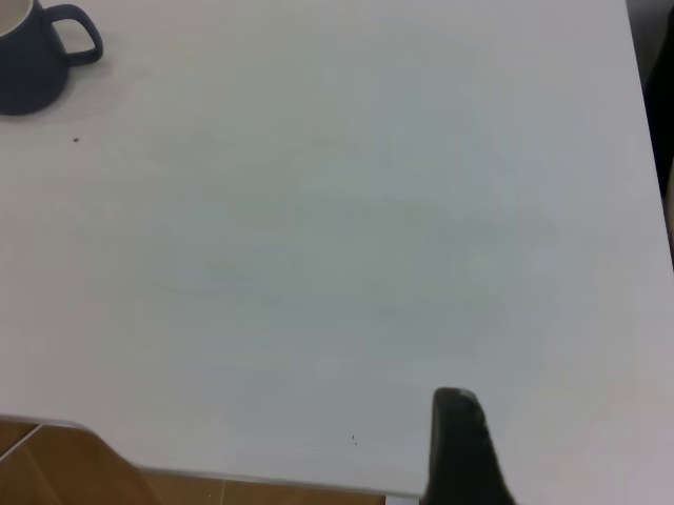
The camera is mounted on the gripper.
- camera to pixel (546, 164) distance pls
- 23 in
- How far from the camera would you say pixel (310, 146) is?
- 23 in
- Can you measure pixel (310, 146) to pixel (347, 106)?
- 2 in
